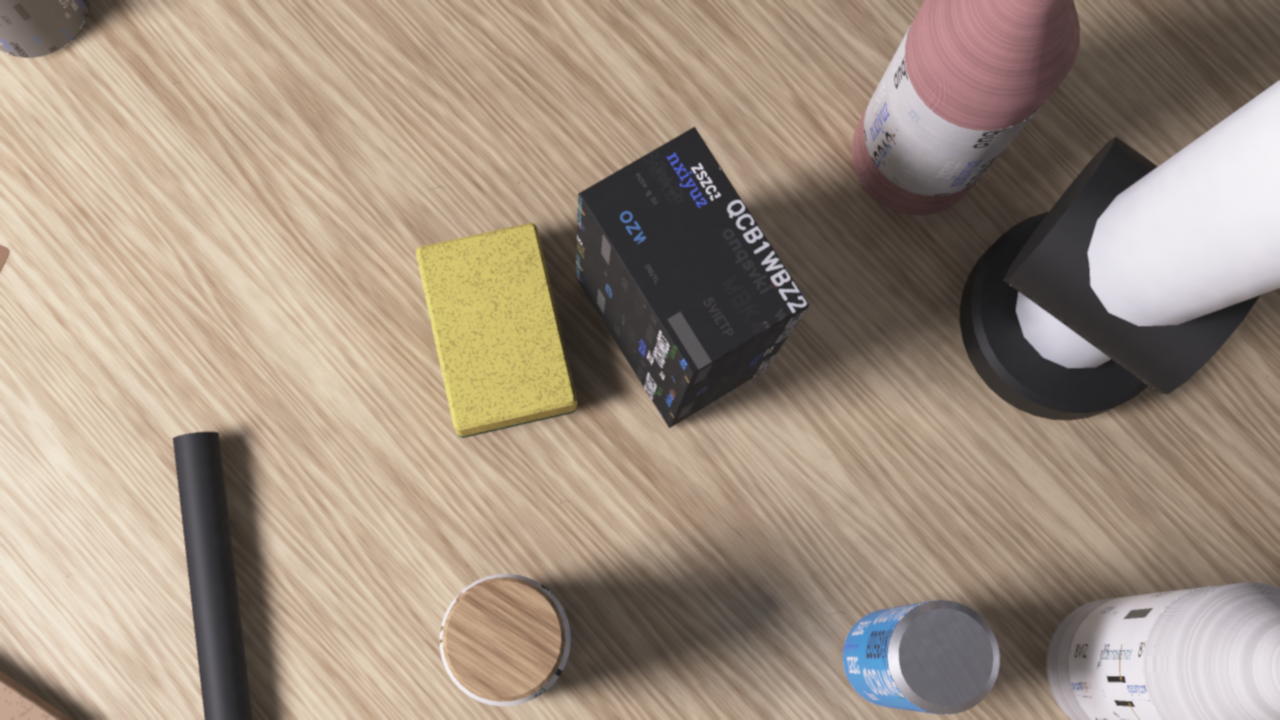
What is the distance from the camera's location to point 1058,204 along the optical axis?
0.811m

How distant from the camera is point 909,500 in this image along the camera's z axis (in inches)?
35.16

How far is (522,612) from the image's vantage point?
0.746 m

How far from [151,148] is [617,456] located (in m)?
0.320

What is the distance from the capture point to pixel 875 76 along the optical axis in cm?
94.0

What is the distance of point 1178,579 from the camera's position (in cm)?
89.2

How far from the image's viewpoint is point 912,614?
750 millimetres

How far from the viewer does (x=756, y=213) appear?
921mm

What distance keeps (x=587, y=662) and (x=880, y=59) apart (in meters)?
0.390

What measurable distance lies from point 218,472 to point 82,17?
10.98 inches

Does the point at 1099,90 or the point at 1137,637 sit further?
the point at 1099,90

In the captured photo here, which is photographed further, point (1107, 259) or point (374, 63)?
point (374, 63)

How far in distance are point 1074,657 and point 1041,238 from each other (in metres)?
0.226

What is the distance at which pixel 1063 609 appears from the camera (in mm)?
886

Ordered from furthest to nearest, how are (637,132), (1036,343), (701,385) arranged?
1. (637,132)
2. (1036,343)
3. (701,385)

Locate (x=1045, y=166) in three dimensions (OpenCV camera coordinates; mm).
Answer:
(238, -114, 934)

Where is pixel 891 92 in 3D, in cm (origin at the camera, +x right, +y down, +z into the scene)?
(12.9, -13.7, 81.7)

